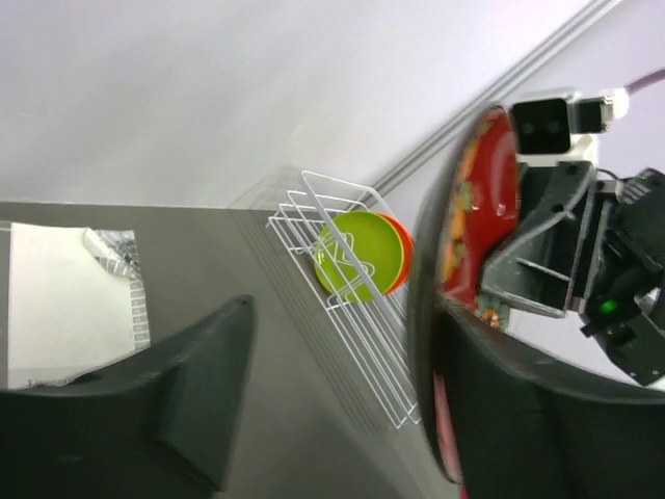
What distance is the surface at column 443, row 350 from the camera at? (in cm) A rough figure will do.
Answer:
12 centimeters
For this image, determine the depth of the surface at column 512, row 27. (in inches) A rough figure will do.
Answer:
26 inches
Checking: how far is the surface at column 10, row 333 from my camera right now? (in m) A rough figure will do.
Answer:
0.28 meters
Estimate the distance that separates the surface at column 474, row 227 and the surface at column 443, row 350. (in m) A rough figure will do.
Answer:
0.09 meters
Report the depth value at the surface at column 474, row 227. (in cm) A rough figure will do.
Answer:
20 centimeters
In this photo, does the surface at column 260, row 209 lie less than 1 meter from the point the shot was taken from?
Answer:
yes
